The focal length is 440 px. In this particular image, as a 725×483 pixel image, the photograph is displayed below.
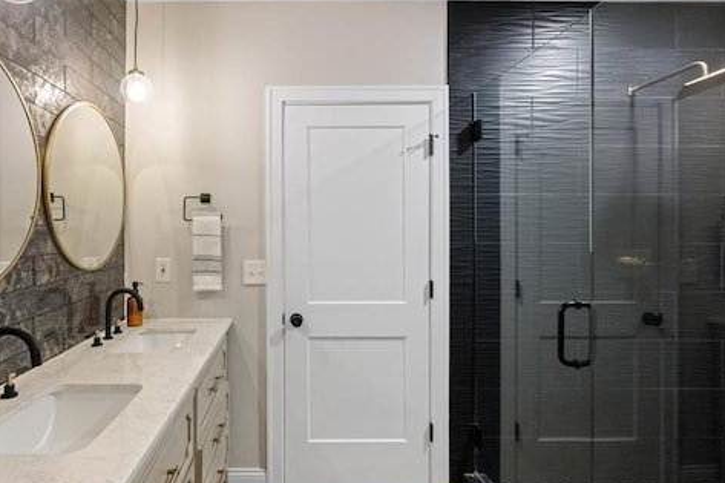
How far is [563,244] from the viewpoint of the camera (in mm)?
2100

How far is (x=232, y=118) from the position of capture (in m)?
2.42

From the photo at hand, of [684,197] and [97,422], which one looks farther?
[684,197]

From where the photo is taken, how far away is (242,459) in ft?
7.95

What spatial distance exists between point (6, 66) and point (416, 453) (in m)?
2.52

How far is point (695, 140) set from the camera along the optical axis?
175cm

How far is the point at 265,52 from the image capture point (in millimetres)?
2423

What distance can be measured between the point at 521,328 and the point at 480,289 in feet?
0.96

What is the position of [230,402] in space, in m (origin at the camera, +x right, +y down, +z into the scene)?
(-0.73, 0.89, 2.42)

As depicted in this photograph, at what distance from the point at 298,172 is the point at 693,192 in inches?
69.2

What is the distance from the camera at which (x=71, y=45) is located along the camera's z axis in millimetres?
1810

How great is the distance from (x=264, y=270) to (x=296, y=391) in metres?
0.69

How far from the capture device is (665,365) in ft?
6.25

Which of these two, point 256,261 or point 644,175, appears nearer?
point 644,175

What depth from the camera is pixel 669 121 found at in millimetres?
1801

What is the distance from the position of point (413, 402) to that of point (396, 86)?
1.75 m

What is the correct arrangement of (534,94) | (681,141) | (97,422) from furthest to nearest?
(534,94) → (681,141) → (97,422)

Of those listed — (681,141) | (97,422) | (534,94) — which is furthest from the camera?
(534,94)

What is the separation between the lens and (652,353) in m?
1.91

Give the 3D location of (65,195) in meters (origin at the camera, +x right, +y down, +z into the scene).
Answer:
(-1.22, -0.19, 1.75)

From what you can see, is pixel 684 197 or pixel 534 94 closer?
pixel 684 197

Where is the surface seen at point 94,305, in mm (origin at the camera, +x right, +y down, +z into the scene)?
(-1278, 306, 2038)

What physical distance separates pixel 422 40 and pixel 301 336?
5.82ft
